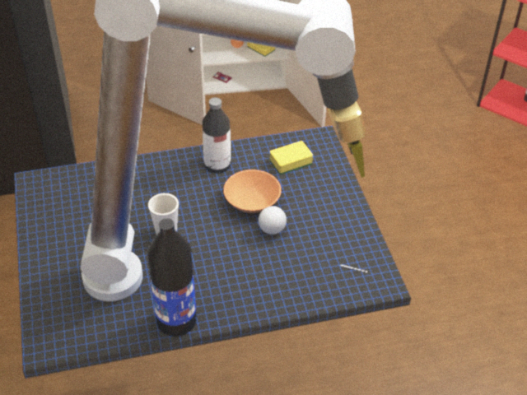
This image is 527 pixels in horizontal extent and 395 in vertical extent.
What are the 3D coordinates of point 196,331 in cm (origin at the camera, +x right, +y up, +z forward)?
(-14.6, -29.1, 181.2)

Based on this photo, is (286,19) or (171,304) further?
(171,304)

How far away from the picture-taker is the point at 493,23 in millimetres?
4349

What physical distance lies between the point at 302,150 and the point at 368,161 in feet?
4.785

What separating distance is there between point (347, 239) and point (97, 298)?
0.604m

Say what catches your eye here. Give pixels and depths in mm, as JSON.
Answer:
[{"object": "cup", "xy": [163, 209], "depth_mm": 1990}, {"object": "bowl", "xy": [252, 191], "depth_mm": 2111}]

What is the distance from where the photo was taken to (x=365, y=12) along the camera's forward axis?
440.6 cm

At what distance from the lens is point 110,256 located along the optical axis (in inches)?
69.69

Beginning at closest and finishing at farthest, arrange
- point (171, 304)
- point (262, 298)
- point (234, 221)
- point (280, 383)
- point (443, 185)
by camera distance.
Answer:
1. point (171, 304)
2. point (262, 298)
3. point (234, 221)
4. point (280, 383)
5. point (443, 185)

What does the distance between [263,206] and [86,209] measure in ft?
1.441

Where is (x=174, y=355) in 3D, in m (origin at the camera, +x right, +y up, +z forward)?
(-0.310, -0.547, 2.887)

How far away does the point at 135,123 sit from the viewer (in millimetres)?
1550

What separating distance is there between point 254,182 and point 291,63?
70.52 inches

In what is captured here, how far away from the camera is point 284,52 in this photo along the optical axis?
385.0 cm

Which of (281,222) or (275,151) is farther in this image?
(275,151)

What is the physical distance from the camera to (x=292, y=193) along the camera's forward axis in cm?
211.3

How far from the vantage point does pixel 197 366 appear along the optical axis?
112.42 inches

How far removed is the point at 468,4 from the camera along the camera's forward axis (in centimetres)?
447.3
